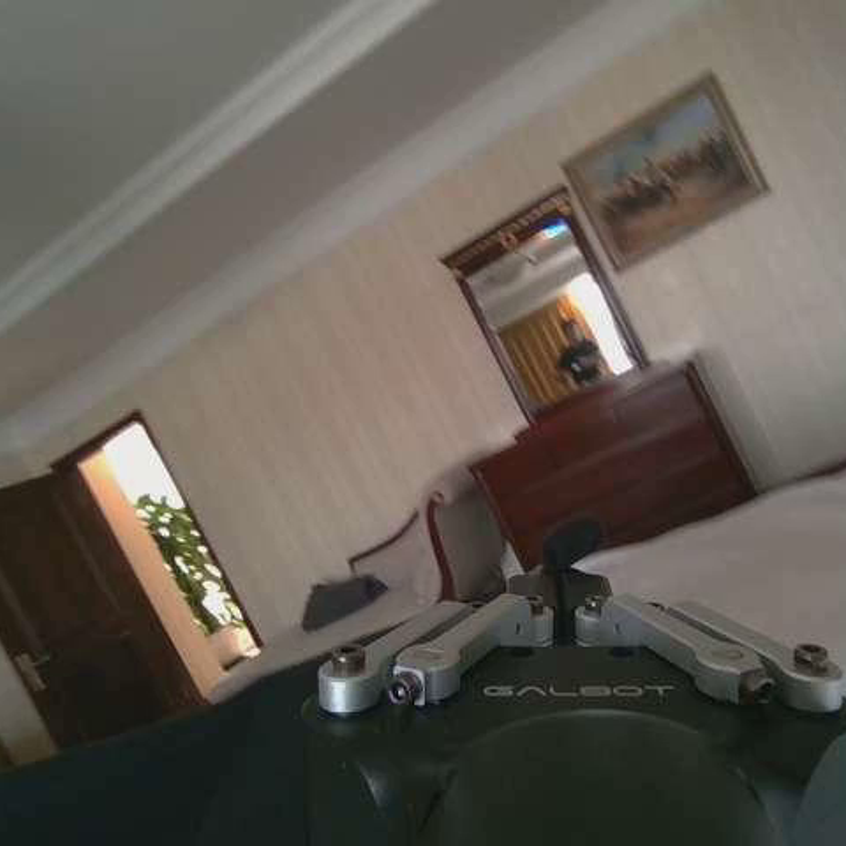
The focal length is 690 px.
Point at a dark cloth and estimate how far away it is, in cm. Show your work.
Location: (335, 600)
Opposite edges: (303, 612), (379, 580)
Size in the image = √((379 − 303)² + (612 − 580)²) = 82 px
Real size ≈ 44.8 cm
Distance = focal length × real size ÷ size in the image = 690 × 44.8 ÷ 82 = 377.0 cm
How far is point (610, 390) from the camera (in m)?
3.14
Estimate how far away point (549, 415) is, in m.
3.56
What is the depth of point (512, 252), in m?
3.51
